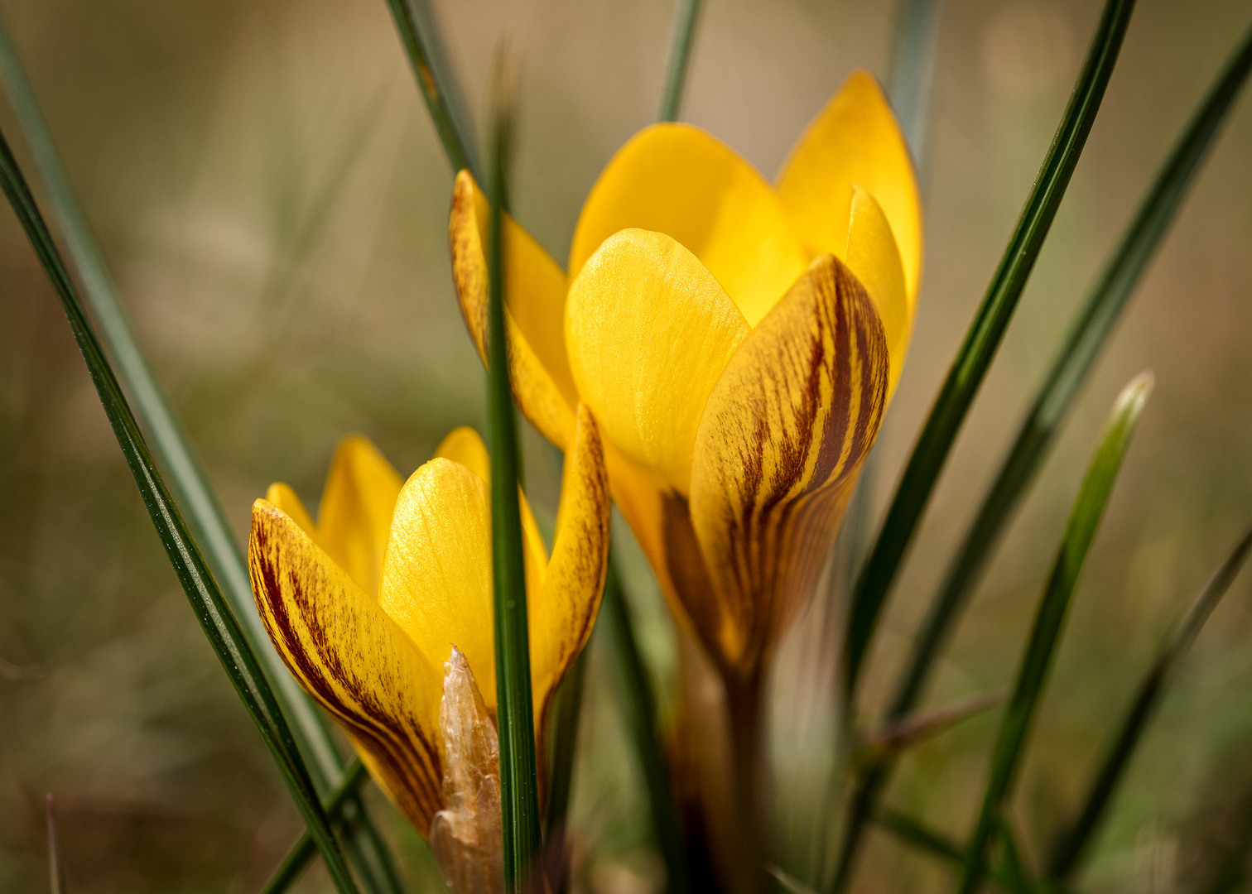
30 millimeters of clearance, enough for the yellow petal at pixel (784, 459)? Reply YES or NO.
YES
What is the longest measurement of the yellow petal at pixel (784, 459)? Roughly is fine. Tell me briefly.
Roughly 35 millimeters.
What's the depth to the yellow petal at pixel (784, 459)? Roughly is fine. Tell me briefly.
Roughly 103 millimeters from the viewpoint.
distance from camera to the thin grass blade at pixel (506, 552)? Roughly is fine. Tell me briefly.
Depth: 95 millimeters.
